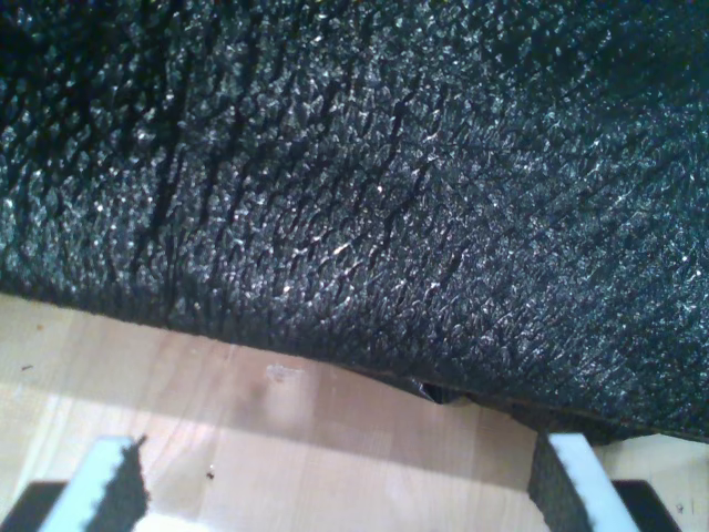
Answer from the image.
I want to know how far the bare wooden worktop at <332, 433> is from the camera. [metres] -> Looks like 0.340 m.
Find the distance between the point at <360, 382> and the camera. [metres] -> Looks like 0.349 m.
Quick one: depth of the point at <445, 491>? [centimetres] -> Its depth is about 33.9 cm.
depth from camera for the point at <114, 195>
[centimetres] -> Roughly 26.5 cm from the viewpoint.
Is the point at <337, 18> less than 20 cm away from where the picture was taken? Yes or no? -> No.
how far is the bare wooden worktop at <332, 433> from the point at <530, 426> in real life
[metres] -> Estimated: 0.099 m.
